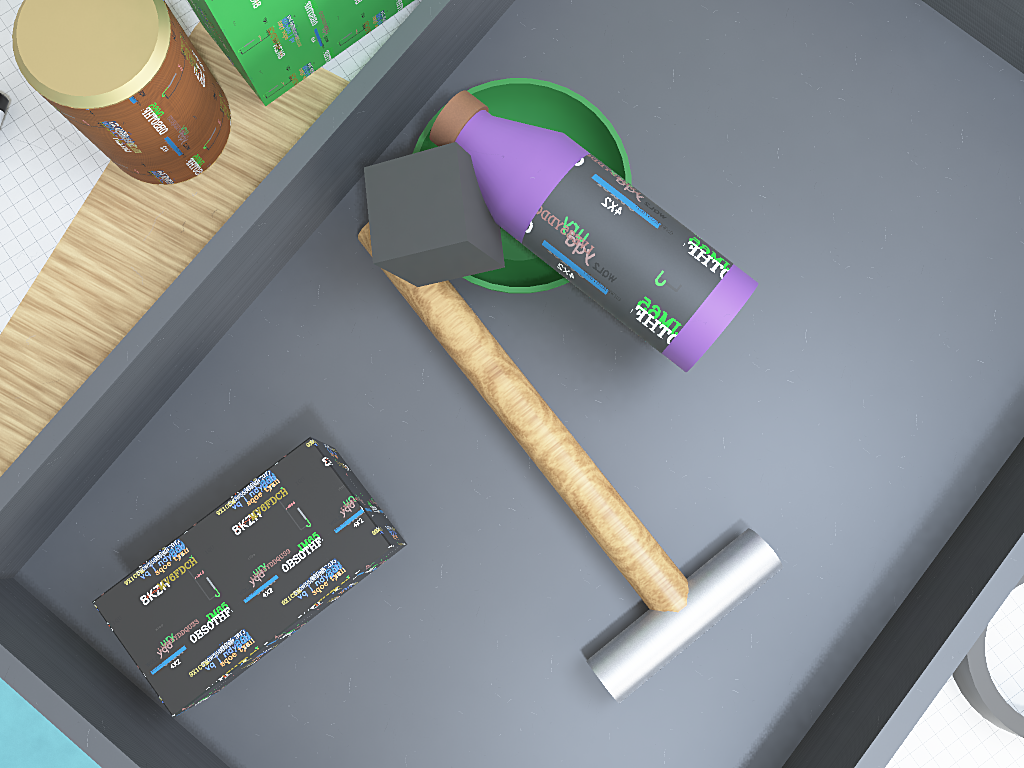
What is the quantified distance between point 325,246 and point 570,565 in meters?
0.223

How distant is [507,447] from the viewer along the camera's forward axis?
0.532 metres

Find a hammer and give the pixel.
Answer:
(596, 503)

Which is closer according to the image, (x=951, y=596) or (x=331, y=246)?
(x=951, y=596)

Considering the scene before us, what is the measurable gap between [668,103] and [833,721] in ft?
1.140

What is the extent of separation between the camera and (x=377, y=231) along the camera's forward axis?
1.505ft

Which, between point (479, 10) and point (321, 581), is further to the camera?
point (479, 10)

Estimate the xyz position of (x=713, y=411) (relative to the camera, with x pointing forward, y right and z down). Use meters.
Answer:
(0.535, 0.111, 0.015)

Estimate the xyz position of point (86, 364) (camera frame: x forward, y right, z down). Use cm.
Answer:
(54.1, -23.6, -1.1)

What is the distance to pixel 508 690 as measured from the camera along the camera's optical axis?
1.683 ft

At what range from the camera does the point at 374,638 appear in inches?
20.34

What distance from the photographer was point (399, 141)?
1.829ft

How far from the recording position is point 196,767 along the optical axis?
479 millimetres

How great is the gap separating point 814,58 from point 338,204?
288 millimetres

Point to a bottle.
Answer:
[598, 231]

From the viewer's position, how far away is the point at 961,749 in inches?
20.28

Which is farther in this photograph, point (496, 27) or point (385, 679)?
point (496, 27)

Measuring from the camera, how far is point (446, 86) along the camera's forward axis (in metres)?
0.562

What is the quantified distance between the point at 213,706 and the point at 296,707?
0.044 m
